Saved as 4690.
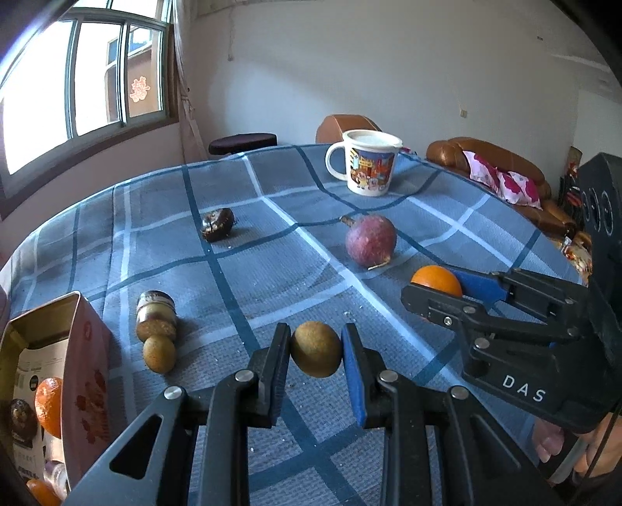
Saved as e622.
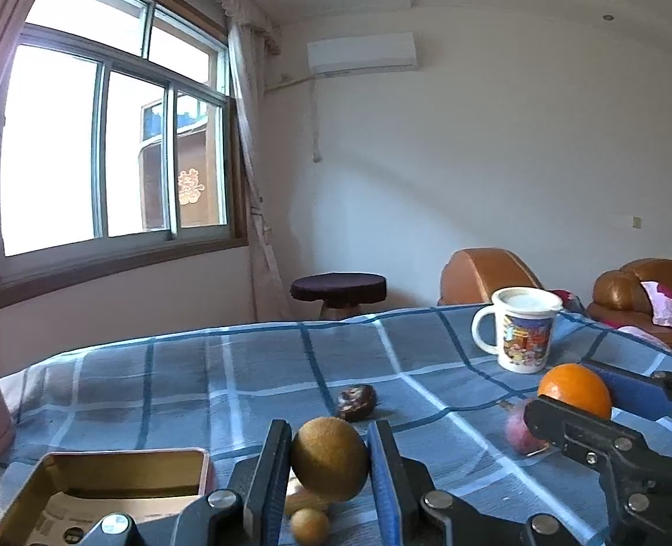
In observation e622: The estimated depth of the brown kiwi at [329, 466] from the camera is 9.6 centimetres.
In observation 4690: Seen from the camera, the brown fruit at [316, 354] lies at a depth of 10.4 centimetres.
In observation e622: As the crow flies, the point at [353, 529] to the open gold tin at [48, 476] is 24.0 centimetres.
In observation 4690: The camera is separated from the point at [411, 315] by 18.0 centimetres.
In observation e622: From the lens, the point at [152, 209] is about 171.6 centimetres away.
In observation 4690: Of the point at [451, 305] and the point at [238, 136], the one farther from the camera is the point at [238, 136].
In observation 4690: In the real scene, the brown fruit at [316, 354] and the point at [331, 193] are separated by 31.8 centimetres, point to point.
